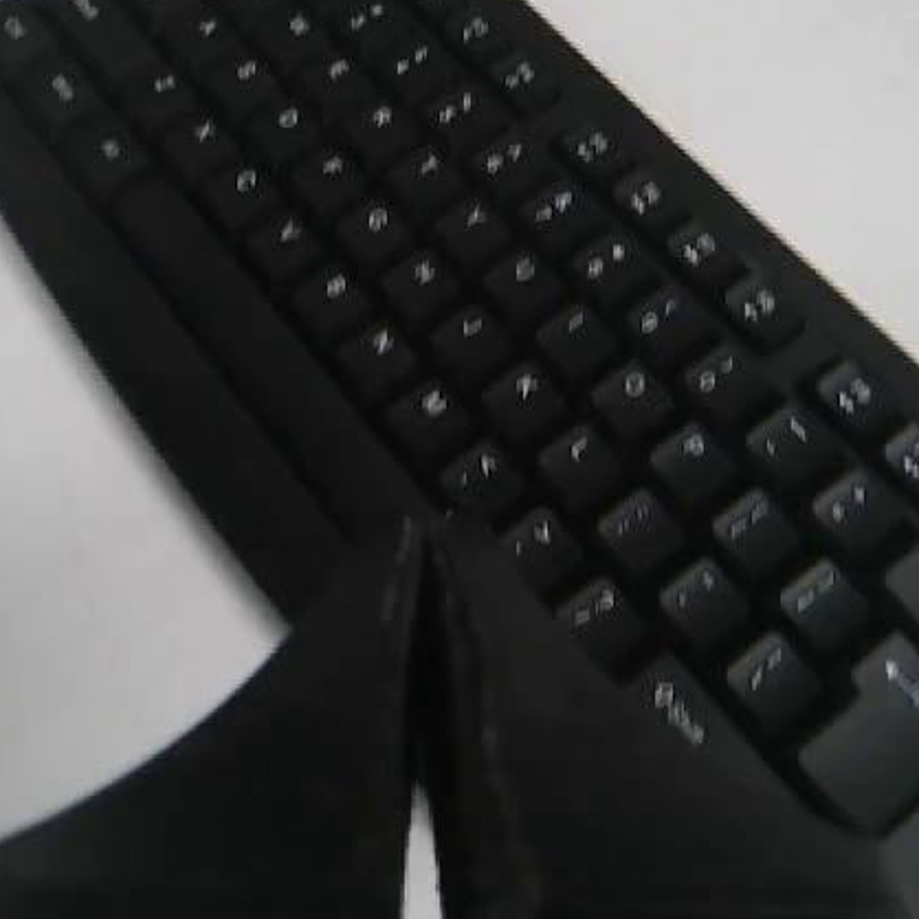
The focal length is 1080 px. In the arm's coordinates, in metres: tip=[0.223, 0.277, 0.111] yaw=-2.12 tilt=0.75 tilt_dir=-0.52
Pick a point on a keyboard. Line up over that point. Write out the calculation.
Keyboard: pixel (374, 253)
Going straight down, the gripper lands at: (418, 712)
Offset right in the image: about -0.012 m
Offset up in the image: about 0.103 m
Image right, in the arm's axes = (cos(yaw), sin(yaw)) = (cos(-2.12), sin(-2.12)) = (-0.522, -0.853)
Image up, in the arm's axes = (-sin(yaw), cos(yaw)) = (0.853, -0.522)
Move = offset right * image right + offset up * image up = -0.012 * (-0.522, -0.853) + 0.103 * (0.853, -0.522) = (0.094, -0.044) m
Target = tip + move = (0.223, 0.277) + (0.094, -0.044) = (0.317, 0.233) m
Distance to move = sqrt(0.094^2 + (-0.044)^2) = 0.104 m
Lined up before the move (within 0.02 m)? 0.104 >= 0.02, so no
